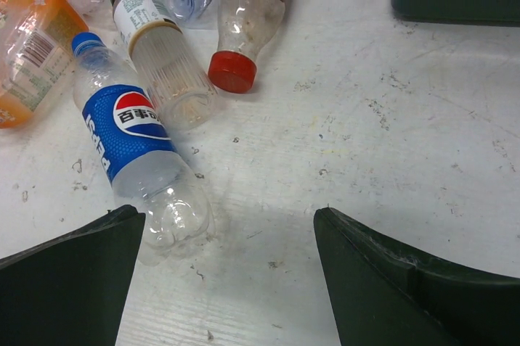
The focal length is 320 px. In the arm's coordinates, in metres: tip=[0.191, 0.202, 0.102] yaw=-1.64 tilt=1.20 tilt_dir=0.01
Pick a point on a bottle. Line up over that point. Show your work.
Bottle: pixel (151, 178)
Going straight down, the gripper lands at: (257, 237)
Gap right in the image ≈ -0.066 m
Gap up in the image ≈ 0.037 m
Image right, in the arm's axes = (cos(yaw), sin(yaw)) = (cos(-1.64), sin(-1.64)) = (-0.069, -0.998)
Image up, in the arm's axes = (-sin(yaw), cos(yaw)) = (0.998, -0.069)
Move = gap right · image right + gap up · image up = -0.066 · (-0.069, -0.998) + 0.037 · (0.998, -0.069) = (0.041, 0.063) m
Goal = tip + move = (0.191, 0.202) + (0.041, 0.063) = (0.232, 0.265) m
Distance to move = √(0.041² + 0.063²) = 0.075 m
Lined up already (within 0.02 m)? 0.075 ≥ 0.02, so no
